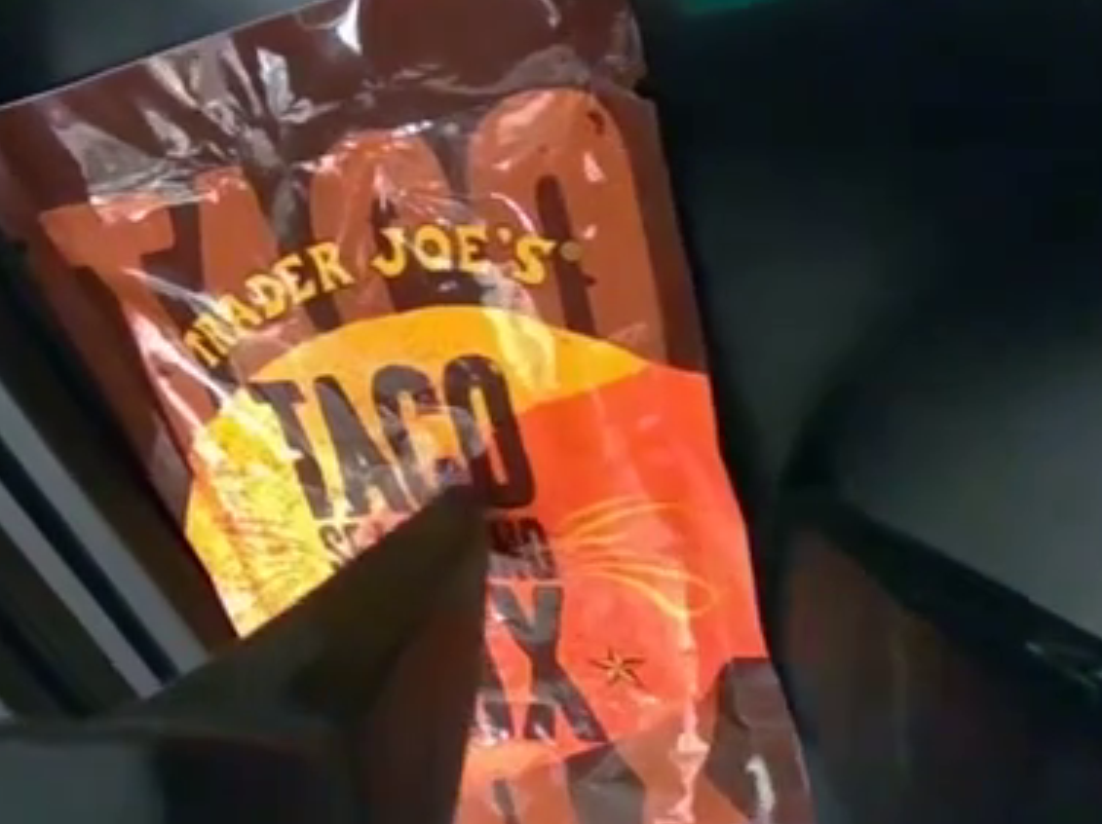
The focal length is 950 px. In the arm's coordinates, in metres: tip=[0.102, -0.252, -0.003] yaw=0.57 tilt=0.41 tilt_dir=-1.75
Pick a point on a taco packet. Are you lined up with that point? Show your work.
Taco packet: at (583, 460)
Where the gripper would land: (633, 521)
Gap right in the picture ≈ -0.006 m
Gap up in the picture ≈ 0.007 m
Picture right, in the arm's axes = (cos(yaw), sin(yaw)) = (cos(0.57), sin(0.57)) = (0.842, 0.540)
Picture up, in the arm's axes = (-sin(yaw), cos(yaw)) = (-0.540, 0.842)
Move = gap right × picture right + gap up × picture up = -0.006 × (0.842, 0.540) + 0.007 × (-0.540, 0.842) = (-0.009, 0.003) m
New position = tip + move = (0.102, -0.252) + (-0.009, 0.003) = (0.093, -0.249) m
Length of the move = √((-0.009)² + 0.003²) = 0.009 m
Lined up (within 0.02 m)? 0.009 < 0.02, so yes
